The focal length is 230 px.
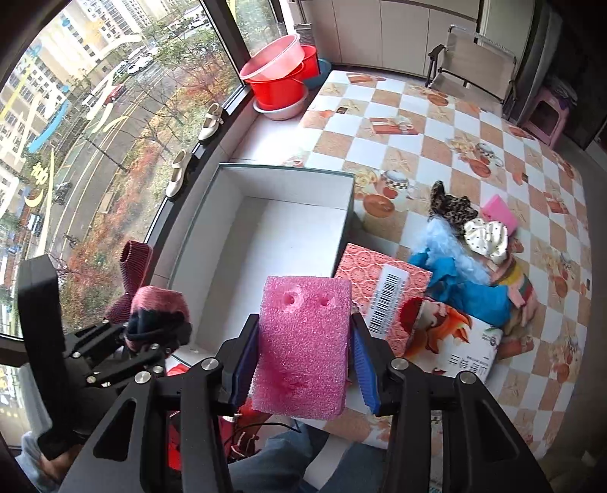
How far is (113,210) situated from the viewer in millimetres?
1200

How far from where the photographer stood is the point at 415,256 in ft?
0.92

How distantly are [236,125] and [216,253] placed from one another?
3.580ft

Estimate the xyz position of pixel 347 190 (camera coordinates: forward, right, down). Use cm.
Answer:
(30.7, 5.7, -9.4)

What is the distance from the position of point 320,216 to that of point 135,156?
145.7 cm

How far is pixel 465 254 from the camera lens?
27.2 centimetres

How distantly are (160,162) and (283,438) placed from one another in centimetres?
148.5

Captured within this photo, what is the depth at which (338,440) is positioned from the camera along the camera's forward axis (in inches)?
26.02

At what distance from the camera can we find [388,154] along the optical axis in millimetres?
382

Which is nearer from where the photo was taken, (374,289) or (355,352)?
(355,352)

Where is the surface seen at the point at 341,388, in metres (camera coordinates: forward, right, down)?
(0.095, 0.016, 0.059)

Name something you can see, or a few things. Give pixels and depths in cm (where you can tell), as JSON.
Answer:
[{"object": "cream dotted scrunchie", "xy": [488, 235], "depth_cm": 25.2}, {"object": "folding chair", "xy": [474, 64]}, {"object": "barcode", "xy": [382, 281], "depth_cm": 17.9}]

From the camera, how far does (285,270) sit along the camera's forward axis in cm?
35.1

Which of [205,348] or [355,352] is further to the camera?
[205,348]

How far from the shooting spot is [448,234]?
27.8 centimetres

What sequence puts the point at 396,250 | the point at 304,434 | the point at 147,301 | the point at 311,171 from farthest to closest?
the point at 304,434 > the point at 396,250 > the point at 311,171 > the point at 147,301

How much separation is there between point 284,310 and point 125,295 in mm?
1075

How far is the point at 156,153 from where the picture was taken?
1095 millimetres
